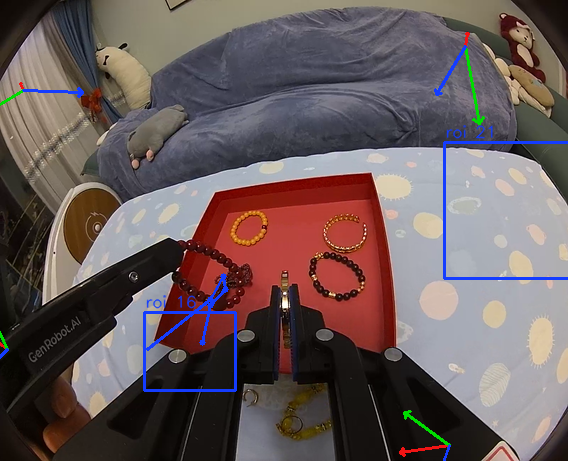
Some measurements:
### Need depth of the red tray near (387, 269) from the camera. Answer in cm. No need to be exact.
19 centimeters

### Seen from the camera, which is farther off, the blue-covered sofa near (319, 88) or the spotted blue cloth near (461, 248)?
the blue-covered sofa

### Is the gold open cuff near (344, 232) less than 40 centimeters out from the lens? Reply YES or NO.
YES

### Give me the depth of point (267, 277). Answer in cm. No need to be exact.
27 centimeters

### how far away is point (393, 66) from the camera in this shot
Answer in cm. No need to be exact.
74 centimeters

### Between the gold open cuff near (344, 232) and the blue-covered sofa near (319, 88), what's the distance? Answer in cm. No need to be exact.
88 centimeters

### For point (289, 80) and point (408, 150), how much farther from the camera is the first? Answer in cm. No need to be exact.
57 centimeters

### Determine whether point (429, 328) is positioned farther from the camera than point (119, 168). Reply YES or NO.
NO

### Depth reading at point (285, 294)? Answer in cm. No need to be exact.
11 centimeters

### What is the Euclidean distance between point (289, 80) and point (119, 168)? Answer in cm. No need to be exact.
105 centimeters

